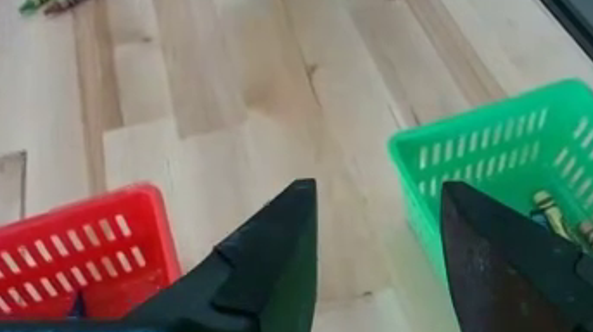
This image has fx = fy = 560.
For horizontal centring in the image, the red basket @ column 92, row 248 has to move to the right.
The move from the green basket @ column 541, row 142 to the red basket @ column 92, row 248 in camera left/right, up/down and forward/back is 22.2 centimetres to the left, 4.5 centimetres down and 4.7 centimetres back.
